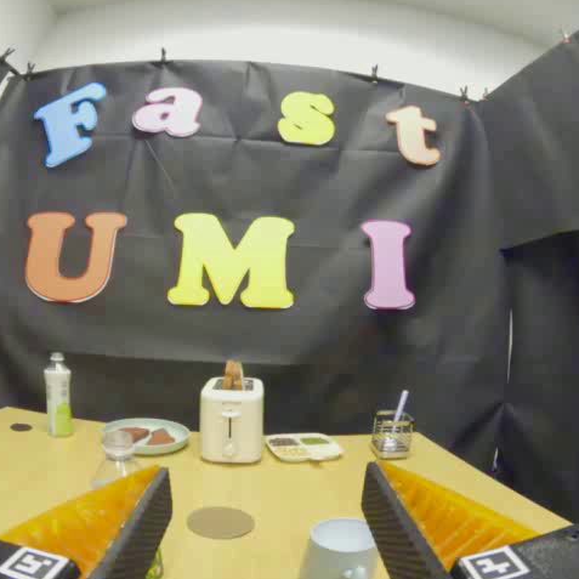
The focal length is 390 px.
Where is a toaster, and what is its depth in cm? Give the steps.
Pixel: (232, 420)
Endpoints: (200, 419), (261, 419)
Apparent span = 261 − 200 = 61 px
Physical span ≈ 12.2 cm
Distance from the camera = focal length × physical span ÷ apparent span = 390 × 12.2 ÷ 61 = 78.0 cm
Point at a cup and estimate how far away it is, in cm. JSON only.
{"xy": [338, 561], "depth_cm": 29.6}
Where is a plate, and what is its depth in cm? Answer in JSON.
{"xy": [147, 435], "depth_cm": 85.2}
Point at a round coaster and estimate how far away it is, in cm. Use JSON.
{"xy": [221, 522], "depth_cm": 48.0}
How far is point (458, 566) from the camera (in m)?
0.066
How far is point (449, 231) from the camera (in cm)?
116.0
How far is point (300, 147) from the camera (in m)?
1.147
